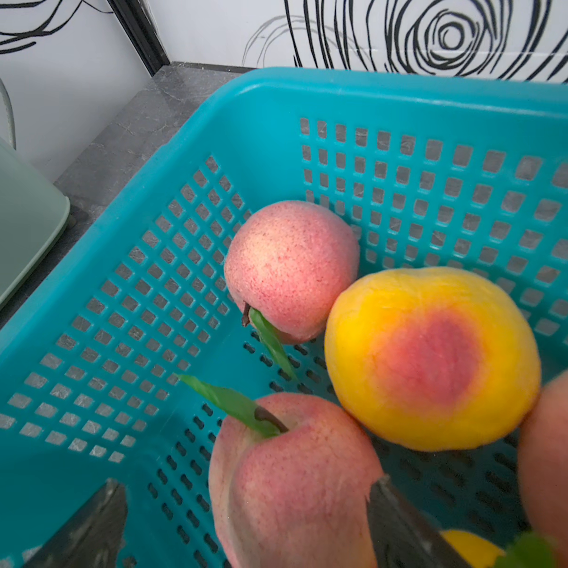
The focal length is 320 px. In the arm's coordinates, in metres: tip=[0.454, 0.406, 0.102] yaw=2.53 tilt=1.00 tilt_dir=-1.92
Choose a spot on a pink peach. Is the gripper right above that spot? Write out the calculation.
Pink peach: pixel (293, 485)
Spot straight below the gripper: (269, 463)
Error right in the picture ≈ 0.008 m
Error up in the picture ≈ -0.006 m
Picture right, in the arm's axes = (cos(yaw), sin(yaw)) = (cos(2.53), sin(2.53)) = (-0.819, 0.574)
Picture up, in the arm's axes = (-sin(yaw), cos(yaw)) = (-0.574, -0.819)
Move = error right × picture right + error up × picture up = 0.008 × (-0.819, 0.574) + (-0.006) × (-0.574, -0.819) = (-0.003, 0.010) m
Target = tip + move = (0.454, 0.406) + (-0.003, 0.010) = (0.451, 0.416) m
Distance to move = √((-0.003)² + 0.010²) = 0.010 m
Lined up (within 0.02 m)? 0.010 < 0.02, so yes
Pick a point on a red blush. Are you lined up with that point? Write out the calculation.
Red blush: pixel (431, 359)
Spot straight below the gripper: (269, 463)
Error right in the picture ≈ 0.058 m
Error up in the picture ≈ 0.031 m
Picture right, in the arm's axes = (cos(yaw), sin(yaw)) = (cos(2.53), sin(2.53)) = (-0.819, 0.574)
Picture up, in the arm's axes = (-sin(yaw), cos(yaw)) = (-0.574, -0.819)
Move = error right × picture right + error up × picture up = 0.058 × (-0.819, 0.574) + 0.031 × (-0.574, -0.819) = (-0.065, 0.008) m
Target = tip + move = (0.454, 0.406) + (-0.065, 0.008) = (0.389, 0.414) m
Distance to move = √((-0.065)² + 0.008²) = 0.065 m
Lined up (within 0.02 m)? 0.065 ≥ 0.02, so no
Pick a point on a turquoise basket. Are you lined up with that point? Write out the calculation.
Turquoise basket: pixel (440, 88)
Spot straight below the gripper: (269, 463)
Error right in the picture ≈ 0.079 m
Error up in the picture ≈ 0.118 m
Picture right, in the arm's axes = (cos(yaw), sin(yaw)) = (cos(2.53), sin(2.53)) = (-0.819, 0.574)
Picture up, in the arm's axes = (-sin(yaw), cos(yaw)) = (-0.574, -0.819)
Move = error right × picture right + error up × picture up = 0.079 × (-0.819, 0.574) + 0.118 × (-0.574, -0.819) = (-0.132, -0.051) m
Target = tip + move = (0.454, 0.406) + (-0.132, -0.051) = (0.322, 0.355) m
Distance to move = √((-0.132)² + (-0.051)²) = 0.142 m
Lined up (within 0.02 m)? 0.142 ≥ 0.02, so no
